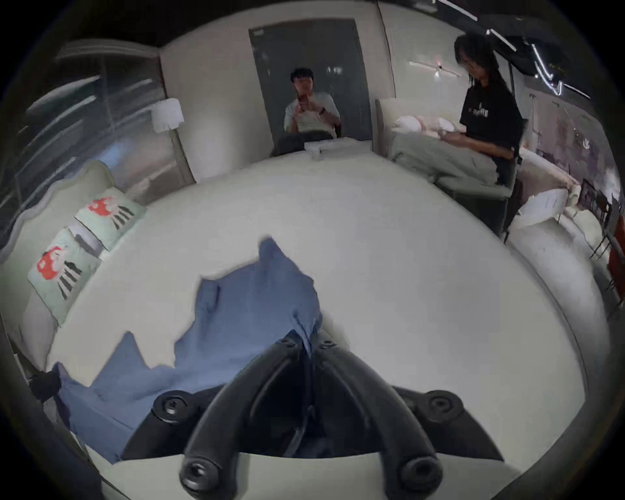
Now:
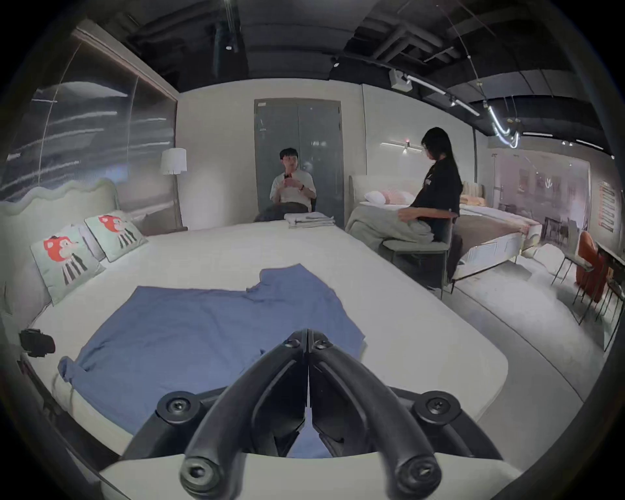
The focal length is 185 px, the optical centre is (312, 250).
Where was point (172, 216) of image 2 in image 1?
[178, 173]
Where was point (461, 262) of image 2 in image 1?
[518, 212]
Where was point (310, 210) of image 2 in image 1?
[335, 137]
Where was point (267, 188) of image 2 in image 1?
[280, 120]
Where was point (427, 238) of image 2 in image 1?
[491, 179]
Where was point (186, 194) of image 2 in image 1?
[190, 146]
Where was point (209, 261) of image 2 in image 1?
[200, 228]
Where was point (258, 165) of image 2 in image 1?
[266, 97]
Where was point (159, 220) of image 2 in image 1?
[166, 180]
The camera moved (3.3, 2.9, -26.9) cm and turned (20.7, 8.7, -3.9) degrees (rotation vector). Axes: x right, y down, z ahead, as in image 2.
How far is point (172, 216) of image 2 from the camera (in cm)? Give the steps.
Same point in image 1: (178, 173)
Lens distortion: too large to triangulate
Estimated depth ≈ 224.3 cm
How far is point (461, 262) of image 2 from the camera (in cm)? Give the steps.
Same point in image 1: (518, 212)
Lens distortion: too large to triangulate
Estimated depth ≈ 113.2 cm
